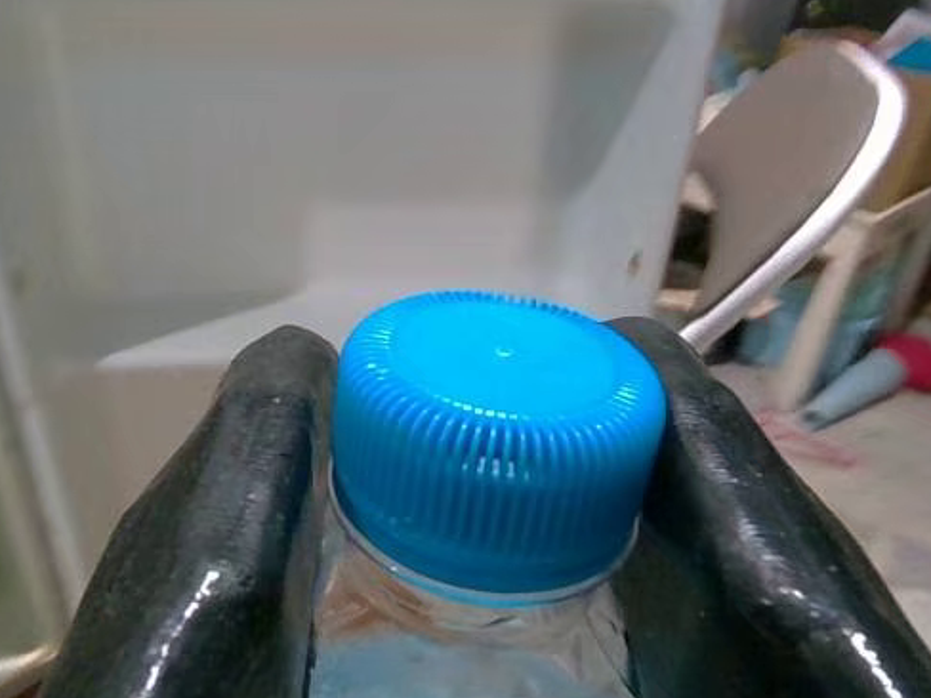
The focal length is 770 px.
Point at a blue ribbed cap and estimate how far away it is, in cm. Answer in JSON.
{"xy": [498, 424], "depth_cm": 6.3}
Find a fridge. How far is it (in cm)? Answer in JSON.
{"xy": [128, 117], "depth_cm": 42.3}
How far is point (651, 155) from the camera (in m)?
0.432
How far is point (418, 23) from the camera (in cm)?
41.8
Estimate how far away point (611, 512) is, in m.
0.067
